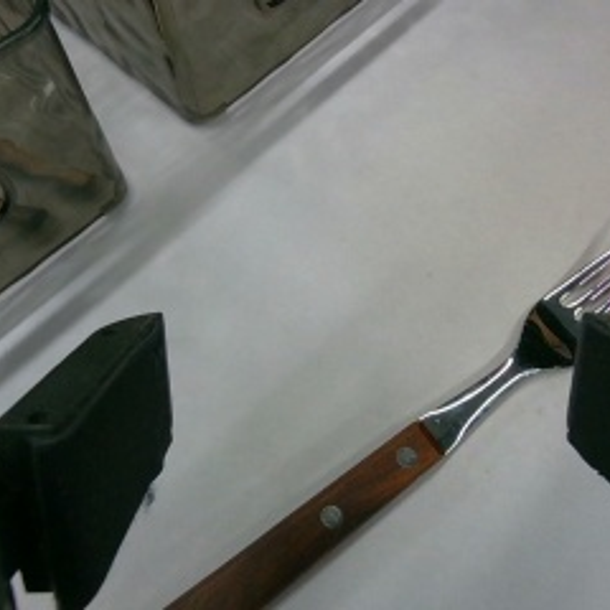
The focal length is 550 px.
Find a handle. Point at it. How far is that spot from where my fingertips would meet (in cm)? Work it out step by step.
Where the fingertips would meet: pixel (374, 342), depth ≈ 11.4 cm
Handle: pixel (270, 565), depth ≈ 15.1 cm
Forward = object depth - fingertip depth = 15.1 - 11.4 = 3.7 cm
Right of the fingertips ≈ -2.5 cm
Down from the fingertips ≈ 6.4 cm
Distance = √(forward² + right² + down²) = √(3.7² + (-2.5)² + 6.4²) = 7.8 cm
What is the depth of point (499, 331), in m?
0.182
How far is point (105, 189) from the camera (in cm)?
18.6
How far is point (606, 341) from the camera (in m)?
0.088
